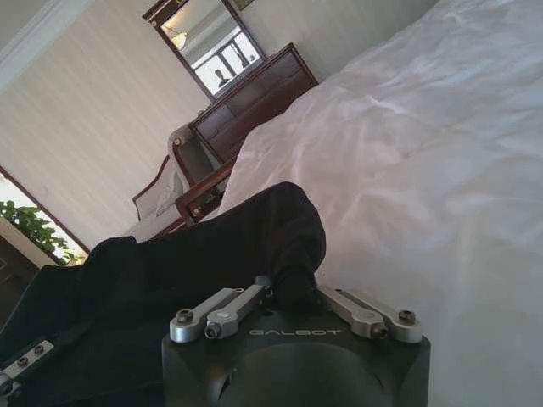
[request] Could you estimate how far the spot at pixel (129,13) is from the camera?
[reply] about 3062 millimetres
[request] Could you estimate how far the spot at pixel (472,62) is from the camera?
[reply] about 539 millimetres
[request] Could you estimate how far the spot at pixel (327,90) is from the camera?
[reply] about 1186 millimetres
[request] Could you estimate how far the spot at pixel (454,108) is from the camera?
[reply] about 457 millimetres
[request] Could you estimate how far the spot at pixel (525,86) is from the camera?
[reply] about 398 millimetres
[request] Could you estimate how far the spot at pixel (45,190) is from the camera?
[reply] about 3629 millimetres
